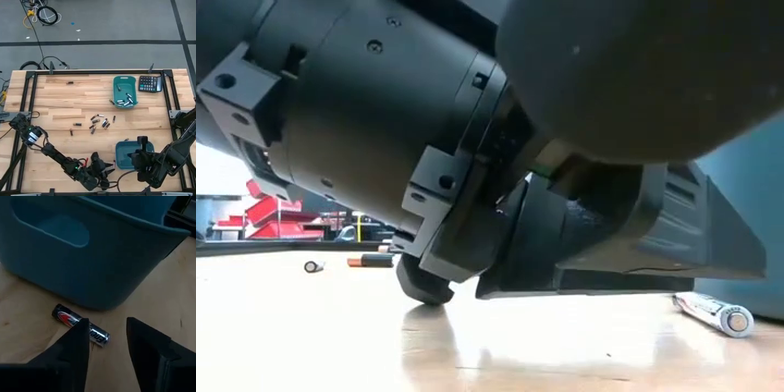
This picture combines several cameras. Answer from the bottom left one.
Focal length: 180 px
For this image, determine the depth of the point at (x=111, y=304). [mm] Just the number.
137

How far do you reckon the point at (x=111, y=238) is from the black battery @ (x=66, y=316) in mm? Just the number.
59

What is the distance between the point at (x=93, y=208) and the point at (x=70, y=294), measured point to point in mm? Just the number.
66

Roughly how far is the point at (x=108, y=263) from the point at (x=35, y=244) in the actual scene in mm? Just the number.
50

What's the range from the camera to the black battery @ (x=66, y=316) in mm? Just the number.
120

